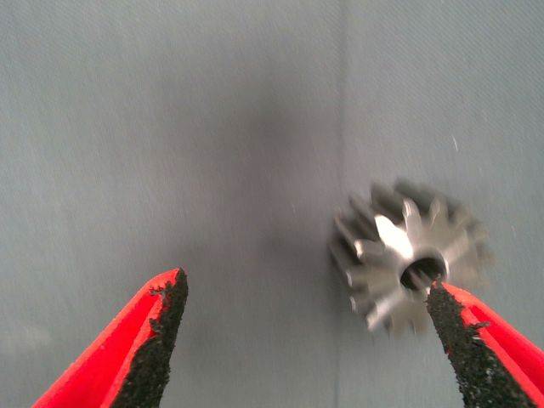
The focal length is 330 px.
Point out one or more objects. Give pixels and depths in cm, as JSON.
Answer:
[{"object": "larger gear", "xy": [409, 259], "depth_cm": 10.8}]

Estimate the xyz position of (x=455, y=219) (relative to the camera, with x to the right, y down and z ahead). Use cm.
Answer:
(6.0, 0.4, 11.2)

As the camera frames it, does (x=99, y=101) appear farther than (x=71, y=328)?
No

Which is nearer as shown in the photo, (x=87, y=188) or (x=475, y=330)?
(x=475, y=330)

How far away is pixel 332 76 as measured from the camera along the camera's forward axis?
0.117 meters

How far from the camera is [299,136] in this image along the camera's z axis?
0.401ft

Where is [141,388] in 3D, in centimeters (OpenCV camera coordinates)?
(-2.6, 3.5, 6.4)

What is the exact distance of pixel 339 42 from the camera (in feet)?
0.374

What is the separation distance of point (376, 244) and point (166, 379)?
0.073 metres

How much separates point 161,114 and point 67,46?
35 mm

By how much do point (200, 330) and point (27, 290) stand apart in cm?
7.0

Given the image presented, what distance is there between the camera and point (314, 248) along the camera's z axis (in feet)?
0.448

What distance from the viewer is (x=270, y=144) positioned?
12.2 centimetres

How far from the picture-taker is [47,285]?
0.426 ft

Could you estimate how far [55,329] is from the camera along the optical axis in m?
0.136

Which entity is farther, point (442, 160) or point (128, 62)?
point (442, 160)

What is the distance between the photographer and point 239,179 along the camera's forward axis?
12.5cm
